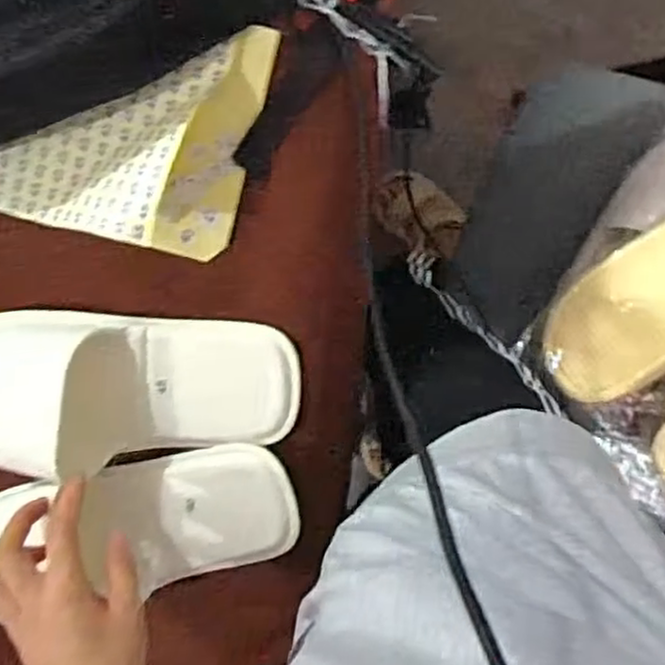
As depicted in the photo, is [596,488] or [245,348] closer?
[596,488]

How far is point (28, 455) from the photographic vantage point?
578 mm

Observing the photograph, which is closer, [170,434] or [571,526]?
[571,526]

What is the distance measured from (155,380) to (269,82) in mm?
227

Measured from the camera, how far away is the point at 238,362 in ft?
1.784

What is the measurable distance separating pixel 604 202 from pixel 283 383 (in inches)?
15.92

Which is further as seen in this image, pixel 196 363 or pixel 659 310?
pixel 659 310

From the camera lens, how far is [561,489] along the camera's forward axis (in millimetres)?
447

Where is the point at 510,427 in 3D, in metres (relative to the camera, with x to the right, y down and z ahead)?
(0.117, 0.062, 0.497)

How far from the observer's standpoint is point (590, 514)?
0.430m

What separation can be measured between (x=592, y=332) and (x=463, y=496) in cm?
30.9

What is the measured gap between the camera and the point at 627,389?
0.688m

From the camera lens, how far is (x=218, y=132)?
514 mm

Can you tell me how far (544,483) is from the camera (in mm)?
451

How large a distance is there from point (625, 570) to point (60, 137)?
0.458 metres

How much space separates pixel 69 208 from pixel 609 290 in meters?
0.474

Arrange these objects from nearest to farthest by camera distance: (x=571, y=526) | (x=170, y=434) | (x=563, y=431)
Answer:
1. (x=571, y=526)
2. (x=563, y=431)
3. (x=170, y=434)

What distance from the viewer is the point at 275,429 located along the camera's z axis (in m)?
0.543

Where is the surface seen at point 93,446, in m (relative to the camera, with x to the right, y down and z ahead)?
(-0.165, 0.079, 0.526)

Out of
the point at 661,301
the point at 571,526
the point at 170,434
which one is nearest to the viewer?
the point at 571,526

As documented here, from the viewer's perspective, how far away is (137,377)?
0.542 metres

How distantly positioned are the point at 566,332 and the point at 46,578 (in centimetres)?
48.3

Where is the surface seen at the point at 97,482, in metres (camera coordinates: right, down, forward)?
(-0.165, 0.105, 0.535)
